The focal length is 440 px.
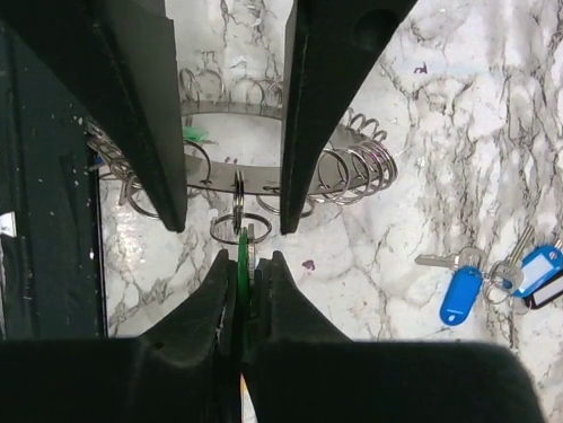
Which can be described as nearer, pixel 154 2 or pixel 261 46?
pixel 154 2

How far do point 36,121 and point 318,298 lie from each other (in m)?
0.220

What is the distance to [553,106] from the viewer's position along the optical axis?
30.9 centimetres

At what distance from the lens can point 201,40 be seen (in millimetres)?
268

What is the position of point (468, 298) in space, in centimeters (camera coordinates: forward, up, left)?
(33.2, -6.5, -14.0)

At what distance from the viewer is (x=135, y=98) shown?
0.093m

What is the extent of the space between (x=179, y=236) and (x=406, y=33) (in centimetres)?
20.0

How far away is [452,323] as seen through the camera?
33.8 cm

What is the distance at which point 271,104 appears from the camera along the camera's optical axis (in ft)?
0.929

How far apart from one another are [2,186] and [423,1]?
292mm

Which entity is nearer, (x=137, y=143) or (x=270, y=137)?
(x=137, y=143)

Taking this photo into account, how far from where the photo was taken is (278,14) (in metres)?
0.271

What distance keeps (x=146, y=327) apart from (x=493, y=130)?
0.279m

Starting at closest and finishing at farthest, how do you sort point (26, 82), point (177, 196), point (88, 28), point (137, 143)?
point (88, 28), point (137, 143), point (177, 196), point (26, 82)

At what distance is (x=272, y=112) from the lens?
0.284 m

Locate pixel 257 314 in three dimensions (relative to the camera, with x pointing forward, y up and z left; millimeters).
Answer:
(92, -21, 5)

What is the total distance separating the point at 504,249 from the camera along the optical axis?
0.332 m

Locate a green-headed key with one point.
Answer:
[243, 255]
